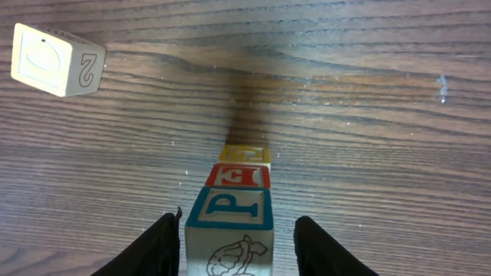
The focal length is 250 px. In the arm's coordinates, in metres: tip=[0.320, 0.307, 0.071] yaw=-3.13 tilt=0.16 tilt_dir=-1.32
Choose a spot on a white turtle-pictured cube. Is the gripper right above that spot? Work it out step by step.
White turtle-pictured cube: at (229, 223)
Where the gripper would land: (242, 228)
Offset right in the image ≈ -0.005 m
Offset up in the image ≈ 0.009 m
Image right, in the arm's axes = (cos(yaw), sin(yaw)) = (cos(-3.13), sin(-3.13)) = (-1.000, -0.012)
Image up, in the arm's axes = (-sin(yaw), cos(yaw)) = (0.012, -1.000)
Move = offset right × image right + offset up × image up = -0.005 × (-1.000, -0.012) + 0.009 × (0.012, -1.000) = (0.005, -0.009) m
Goal = tip + move = (0.320, 0.307) + (0.005, -0.009) = (0.325, 0.298) m
Distance to move = √(0.005² + (-0.009)²) = 0.010 m
Lined up (within 0.02 m)? 0.010 < 0.02, so yes
